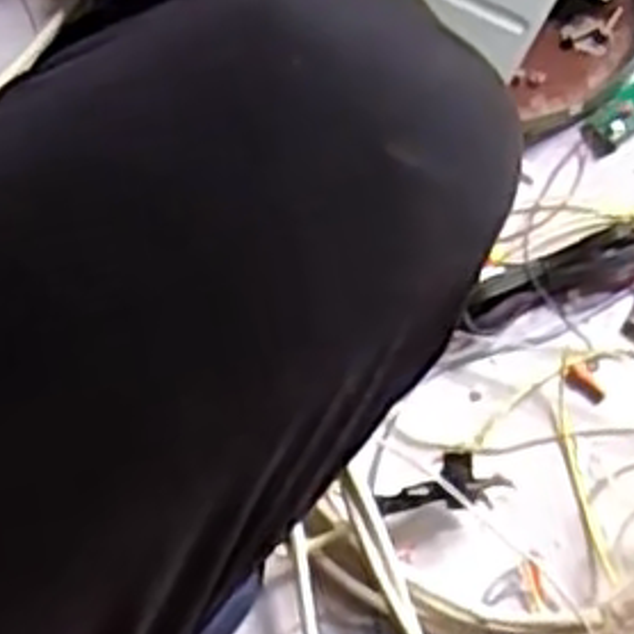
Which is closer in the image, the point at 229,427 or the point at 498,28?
the point at 229,427

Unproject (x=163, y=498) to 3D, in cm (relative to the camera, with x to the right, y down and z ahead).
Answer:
(-3.9, 4.6, 36.9)

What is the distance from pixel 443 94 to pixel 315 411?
90 millimetres

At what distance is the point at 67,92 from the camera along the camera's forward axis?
1.222 ft

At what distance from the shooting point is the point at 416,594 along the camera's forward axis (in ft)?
2.375

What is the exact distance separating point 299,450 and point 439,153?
0.288 ft

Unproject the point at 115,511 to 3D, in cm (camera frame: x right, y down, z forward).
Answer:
(-5.1, 4.9, 36.8)

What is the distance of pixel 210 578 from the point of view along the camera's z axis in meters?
0.387

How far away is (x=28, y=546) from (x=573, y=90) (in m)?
0.520

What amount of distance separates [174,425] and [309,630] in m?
0.399

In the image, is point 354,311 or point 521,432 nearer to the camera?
point 354,311

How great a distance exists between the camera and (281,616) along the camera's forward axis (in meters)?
0.734

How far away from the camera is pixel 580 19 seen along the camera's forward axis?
0.807m

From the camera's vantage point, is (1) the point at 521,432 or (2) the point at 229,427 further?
(1) the point at 521,432

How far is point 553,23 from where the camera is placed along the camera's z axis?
80.6cm

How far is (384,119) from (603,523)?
17.44 inches

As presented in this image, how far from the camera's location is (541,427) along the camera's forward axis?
75.3 centimetres

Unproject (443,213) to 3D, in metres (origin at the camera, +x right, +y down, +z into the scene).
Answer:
(0.033, -0.027, 0.363)

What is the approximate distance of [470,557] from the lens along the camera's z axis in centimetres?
72.9

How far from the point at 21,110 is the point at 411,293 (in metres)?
0.116

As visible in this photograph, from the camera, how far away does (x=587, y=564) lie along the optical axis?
0.727 meters
